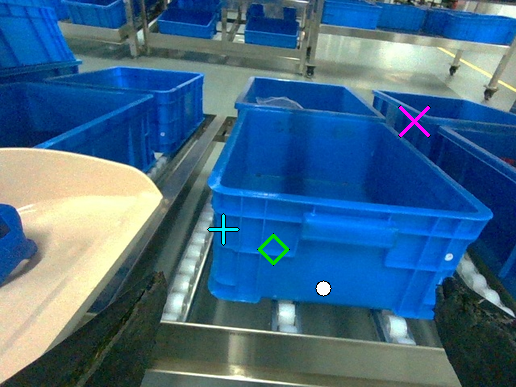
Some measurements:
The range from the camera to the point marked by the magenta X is 0.820 m.
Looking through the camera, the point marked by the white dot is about 0.410 m away.
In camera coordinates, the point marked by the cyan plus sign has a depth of 0.373 m.
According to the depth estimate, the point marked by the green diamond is 0.380 m from the camera.
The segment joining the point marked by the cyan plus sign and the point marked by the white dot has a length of 0.149 m.
